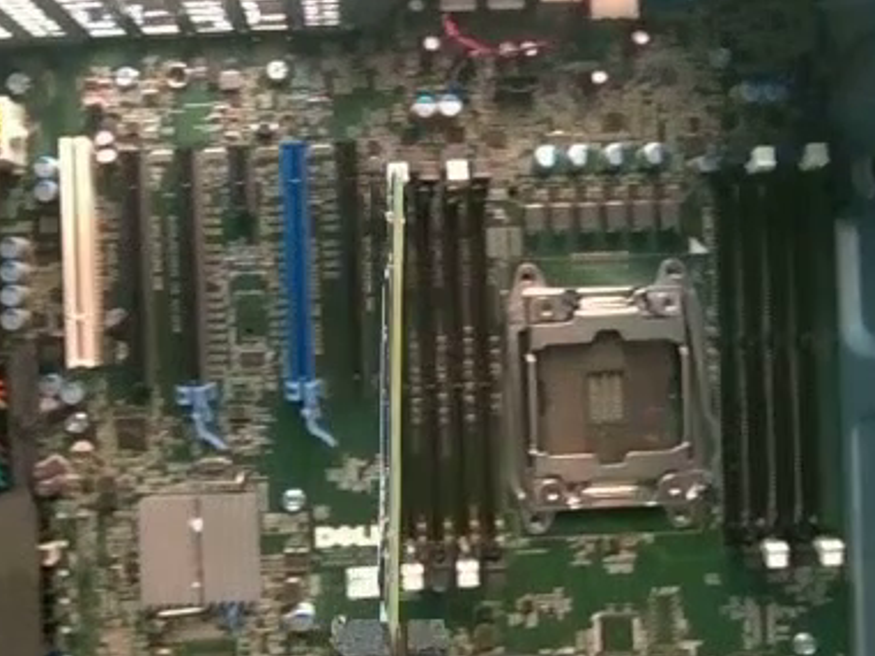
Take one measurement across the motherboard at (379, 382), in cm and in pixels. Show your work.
Actual size ≈ 30.5 cm
Endpoints: (33, 405), (831, 354)
Size in the image = √((831 − 33)² + (405 − 354)²) = 800 px
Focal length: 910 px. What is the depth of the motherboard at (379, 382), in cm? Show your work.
Distance from the camera = focal length × actual size / size in the image = 910 × 30.5 / 800 = 34.7 cm
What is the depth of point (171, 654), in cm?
34.7
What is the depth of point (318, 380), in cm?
34.8
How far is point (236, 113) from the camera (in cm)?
35.0
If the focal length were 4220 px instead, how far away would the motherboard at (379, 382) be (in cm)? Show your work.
Distance from the camera = focal length × actual size / size in the image = 4220 × 30.5 / 800 = 160.9 cm
